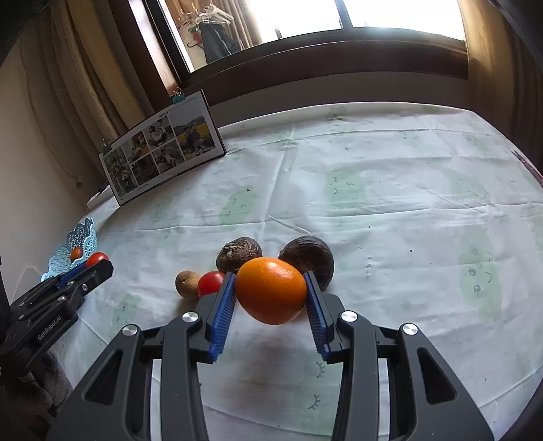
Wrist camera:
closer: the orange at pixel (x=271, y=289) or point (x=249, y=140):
the orange at pixel (x=271, y=289)
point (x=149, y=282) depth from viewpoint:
19.8 centimeters
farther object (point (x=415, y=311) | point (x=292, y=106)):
point (x=292, y=106)
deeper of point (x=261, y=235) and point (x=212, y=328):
point (x=261, y=235)
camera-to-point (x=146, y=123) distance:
33.6 centimeters
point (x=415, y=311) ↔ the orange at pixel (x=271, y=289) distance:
9.9 centimeters
